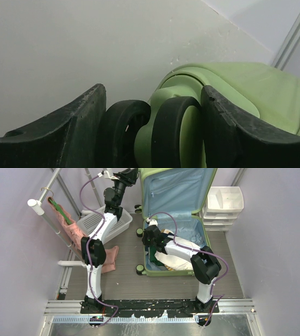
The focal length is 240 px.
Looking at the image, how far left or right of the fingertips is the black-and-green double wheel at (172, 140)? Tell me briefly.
Measured left/right from the fingertips, the black-and-green double wheel at (172, 140) sits 1.0 cm right.
